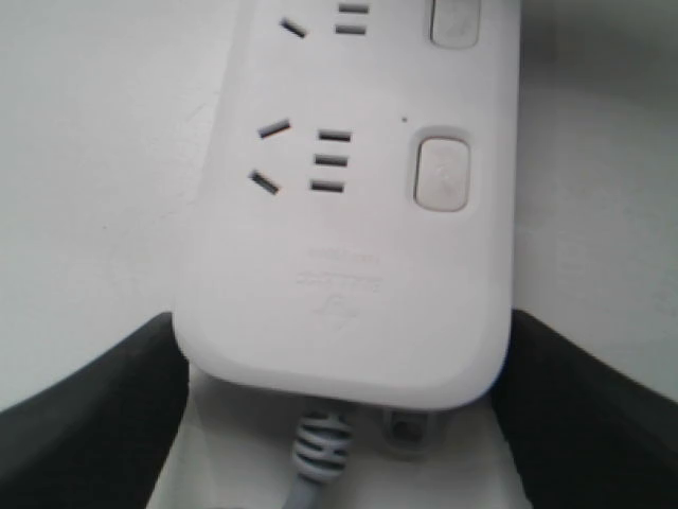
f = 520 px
How far away from the viewer does the power strip seen at (350, 256) sit? Answer in mm. A rough figure will do. Digits only. -> 102
how far away is the spot at pixel (273, 92) from the camera in this shot
Answer in mm. A rough figure will do. Digits only. -> 117
The spot at pixel (473, 46) or the spot at pixel (667, 45), farther from camera? -> spot at pixel (667, 45)
Can you measure the power strip seen at (350, 256) to the spot at pixel (473, 46)? Answer in mm. A rough figure will do. Digits only. -> 58
Which is farther away in this picture, the spot at pixel (216, 322) or the spot at pixel (139, 52)? -> spot at pixel (139, 52)
From where this photo was taken, how far away is the spot at pixel (585, 89)? Answer in mm. A rough figure will do. Digits only. -> 154
